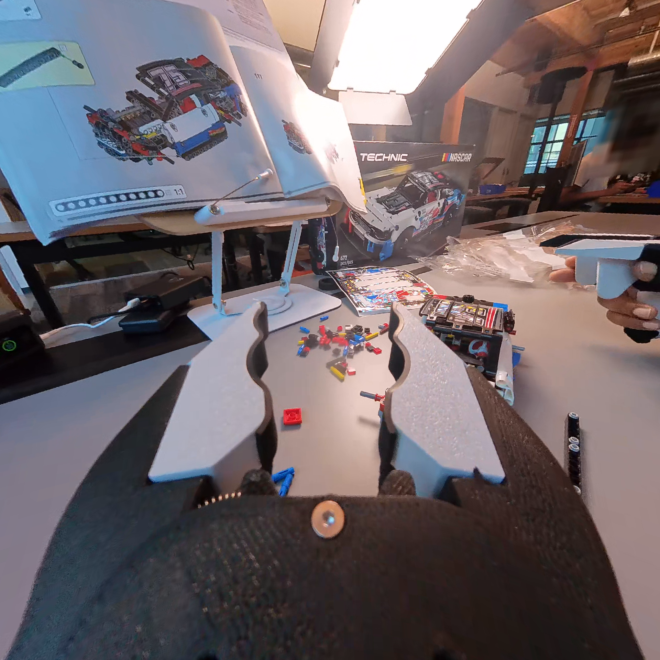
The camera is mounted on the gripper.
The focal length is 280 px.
lens-to-point (98, 15) distance ... 250 mm
camera-to-point (87, 328) distance ... 428 mm
less depth (point (508, 216) vs point (534, 419)) ... point (534, 419)
camera range to point (653, 75) ... 4279 mm
point (262, 304) distance from viewpoint ... 128 mm
sensor-to-point (162, 495) distance ... 57 mm
